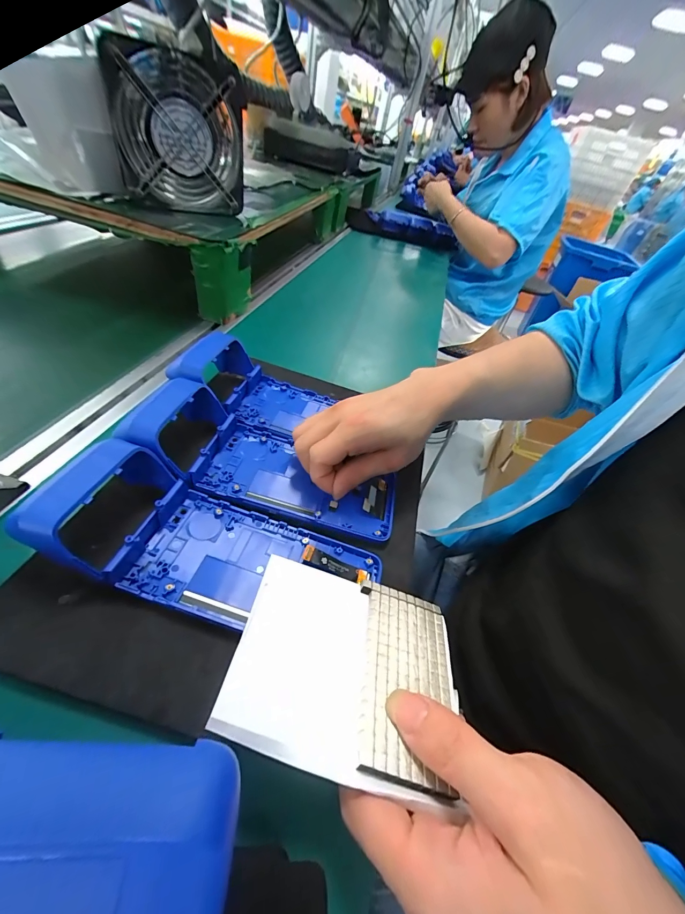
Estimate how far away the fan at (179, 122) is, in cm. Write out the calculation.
Edges: (174, 47), (174, 211)
Actual size ~ 20.0 cm
Size in pixels = 211 - 47 = 164 px
Focal length ~ 340 px
Distance = focal length * actual size / size in pixels = 340 * 20.0 / 164 = 41.5 cm
